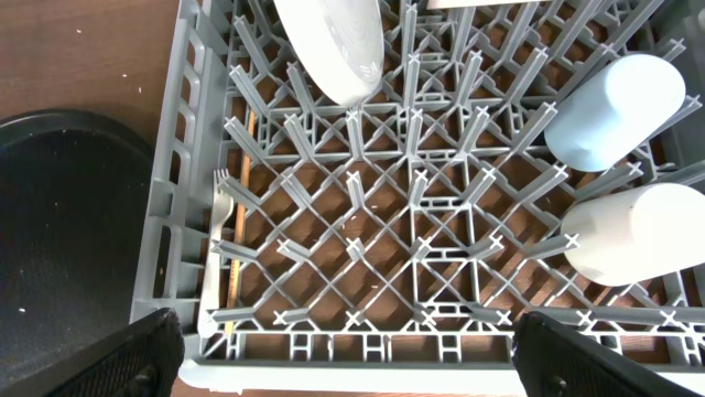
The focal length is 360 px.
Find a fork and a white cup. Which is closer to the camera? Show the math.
Fork: pixel (212, 265), depth ≈ 34.1 cm
White cup: pixel (639, 234), depth ≈ 24.1 cm
Depths: 24.1 < 34.1
Answer: white cup
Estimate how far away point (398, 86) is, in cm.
39.5
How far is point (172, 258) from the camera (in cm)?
30.8
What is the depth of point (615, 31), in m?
0.348
